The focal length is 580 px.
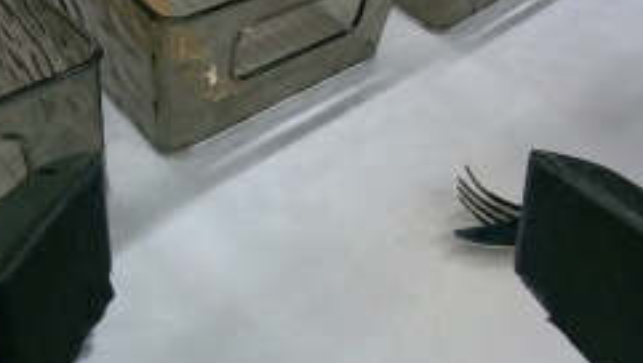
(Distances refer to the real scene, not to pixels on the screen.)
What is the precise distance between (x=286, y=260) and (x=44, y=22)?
0.13 metres

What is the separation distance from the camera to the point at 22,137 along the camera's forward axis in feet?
0.60

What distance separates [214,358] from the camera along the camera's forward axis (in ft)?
0.68

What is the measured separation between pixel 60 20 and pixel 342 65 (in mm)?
160

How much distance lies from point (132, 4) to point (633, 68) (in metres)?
0.32

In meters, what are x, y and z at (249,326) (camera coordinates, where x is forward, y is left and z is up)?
(0.219, 0.027, -0.054)

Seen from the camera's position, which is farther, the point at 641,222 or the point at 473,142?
the point at 473,142

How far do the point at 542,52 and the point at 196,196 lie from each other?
247 mm

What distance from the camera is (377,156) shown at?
28.9cm

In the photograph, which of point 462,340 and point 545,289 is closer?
point 545,289

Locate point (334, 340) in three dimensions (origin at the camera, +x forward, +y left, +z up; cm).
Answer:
(22.2, -0.4, -5.9)

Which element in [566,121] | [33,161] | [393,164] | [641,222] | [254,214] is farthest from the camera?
[566,121]

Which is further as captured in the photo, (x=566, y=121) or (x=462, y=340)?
(x=566, y=121)

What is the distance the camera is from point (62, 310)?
0.08 meters

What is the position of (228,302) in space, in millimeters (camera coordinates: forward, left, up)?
(223, 36, -46)

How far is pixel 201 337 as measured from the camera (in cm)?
21.2

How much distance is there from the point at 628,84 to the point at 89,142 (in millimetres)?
321

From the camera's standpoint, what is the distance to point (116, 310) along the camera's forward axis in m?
0.21

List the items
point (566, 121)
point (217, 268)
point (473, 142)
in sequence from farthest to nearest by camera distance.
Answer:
point (566, 121), point (473, 142), point (217, 268)

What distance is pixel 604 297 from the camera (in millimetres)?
84

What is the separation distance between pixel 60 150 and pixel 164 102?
52mm

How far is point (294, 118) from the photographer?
0.966ft

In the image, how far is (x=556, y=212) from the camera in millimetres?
92
